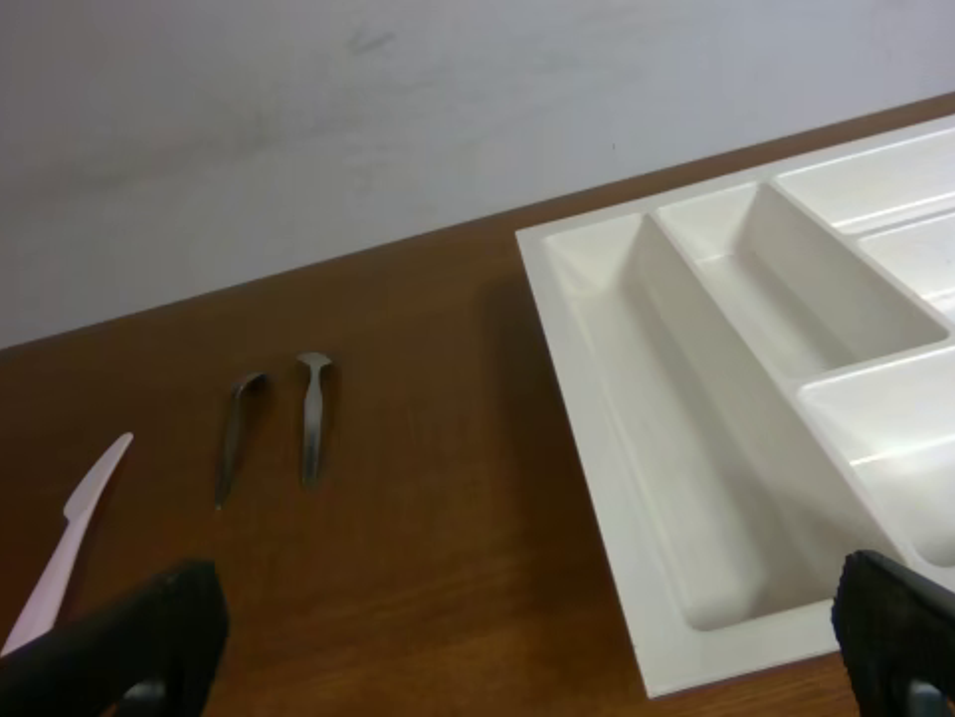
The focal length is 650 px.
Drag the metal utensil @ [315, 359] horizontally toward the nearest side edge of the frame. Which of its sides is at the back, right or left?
right

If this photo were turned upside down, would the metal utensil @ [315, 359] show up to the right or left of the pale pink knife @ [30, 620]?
left

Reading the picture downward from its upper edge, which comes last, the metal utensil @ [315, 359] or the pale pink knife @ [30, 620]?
the pale pink knife

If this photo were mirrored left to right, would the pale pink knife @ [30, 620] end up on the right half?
yes

